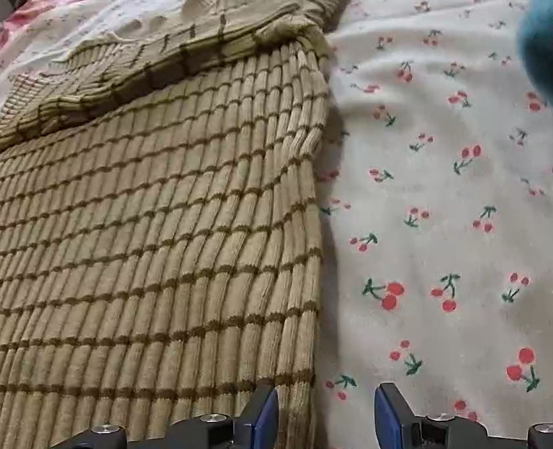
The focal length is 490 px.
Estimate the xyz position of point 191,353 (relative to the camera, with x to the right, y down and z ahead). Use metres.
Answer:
(-0.038, 0.056, 0.209)

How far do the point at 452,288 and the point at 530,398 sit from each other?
5.8 centimetres

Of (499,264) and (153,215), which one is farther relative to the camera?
(153,215)

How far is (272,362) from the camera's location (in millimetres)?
187

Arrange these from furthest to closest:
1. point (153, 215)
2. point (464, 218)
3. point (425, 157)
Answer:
point (153, 215), point (425, 157), point (464, 218)

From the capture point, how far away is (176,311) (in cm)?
22.5

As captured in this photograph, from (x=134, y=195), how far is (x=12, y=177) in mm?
165

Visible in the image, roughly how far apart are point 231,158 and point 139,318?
108mm

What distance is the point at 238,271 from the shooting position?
0.23 metres

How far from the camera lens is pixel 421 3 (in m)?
0.37

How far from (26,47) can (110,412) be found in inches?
28.29

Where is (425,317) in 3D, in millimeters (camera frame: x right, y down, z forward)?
(61, 38, 193)

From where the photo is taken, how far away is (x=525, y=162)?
222 millimetres

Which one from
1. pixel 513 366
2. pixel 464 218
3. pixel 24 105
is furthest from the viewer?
pixel 24 105

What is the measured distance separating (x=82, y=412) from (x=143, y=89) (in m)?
0.26

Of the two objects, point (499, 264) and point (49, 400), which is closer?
point (499, 264)

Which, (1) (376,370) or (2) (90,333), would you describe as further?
(2) (90,333)

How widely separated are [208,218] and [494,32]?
0.23 meters

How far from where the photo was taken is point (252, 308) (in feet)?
0.68

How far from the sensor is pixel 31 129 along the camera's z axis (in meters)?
0.42

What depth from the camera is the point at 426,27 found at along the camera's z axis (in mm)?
317

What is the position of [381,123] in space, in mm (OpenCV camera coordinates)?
(61, -60, 282)

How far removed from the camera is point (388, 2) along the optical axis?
386mm
